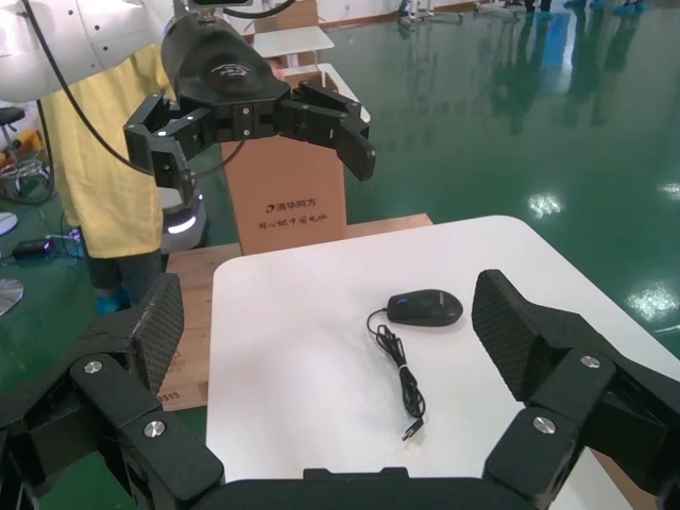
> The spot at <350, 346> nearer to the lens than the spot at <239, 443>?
Nope
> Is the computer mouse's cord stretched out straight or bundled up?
The cord is bundled up and tied together.
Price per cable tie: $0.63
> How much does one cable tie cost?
One cable tie costs $0.63.
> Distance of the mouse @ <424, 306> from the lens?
64.4 cm
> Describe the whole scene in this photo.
A black wired mouse lies on a white table between two black gripper fingers, with another robot arm and gripper at the upper left. Behind the table are cardboard boxes and a person in yellow clothing. The room has a shiny green floor, and more people are standing in the far background.
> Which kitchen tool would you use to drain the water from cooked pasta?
You would use a colander.
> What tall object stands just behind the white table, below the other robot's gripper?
A brown cardboard box with dark printed writing stands behind the table.
